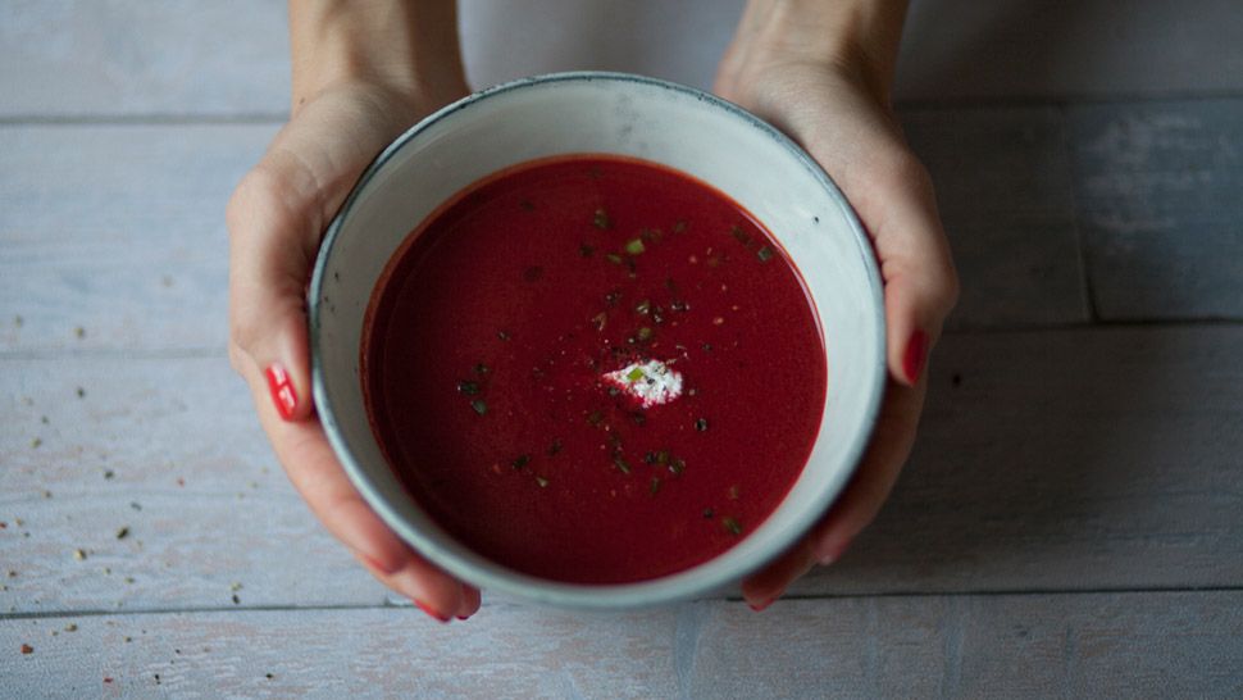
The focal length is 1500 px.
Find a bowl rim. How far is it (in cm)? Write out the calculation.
Position in the image: (563, 589)
Edge pixels: (322, 419), (880, 337)
Span in pixels = sqrt((880 - 322)**2 + (419 - 337)**2) = 564 px
Actual span ~ 14.9 cm
Depth = focal length * actual span / span in pixels = 1500 * 14.9 / 564 = 39.6 cm
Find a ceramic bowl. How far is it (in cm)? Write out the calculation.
Position in the image: (632, 135)
Edge pixels: (317, 262), (882, 312)
Span in pixels = sqrt((882 - 317)**2 + (312 - 262)**2) = 567 px
Actual span ~ 16.6 cm
Depth = focal length * actual span / span in pixels = 1500 * 16.6 / 567 = 43.9 cm
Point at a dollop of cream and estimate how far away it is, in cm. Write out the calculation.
Position in the image: (647, 382)
Edge pixels: (602, 377), (681, 386)
Span in pixels = sqrt((681 - 602)**2 + (386 - 377)**2) = 80 px
Actual span ~ 2.3 cm
Depth = focal length * actual span / span in pixels = 1500 * 2.3 / 80 = 43.1 cm
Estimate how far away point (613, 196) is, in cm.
46.5
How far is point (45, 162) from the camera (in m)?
0.563
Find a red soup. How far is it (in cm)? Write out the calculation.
Position in the image: (593, 371)
Edge pixels: (367, 328), (820, 409)
Span in pixels = sqrt((820 - 367)**2 + (409 - 328)**2) = 460 px
Actual span ~ 13.5 cm
Depth = focal length * actual span / span in pixels = 1500 * 13.5 / 460 = 44.0 cm
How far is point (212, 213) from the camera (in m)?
0.556
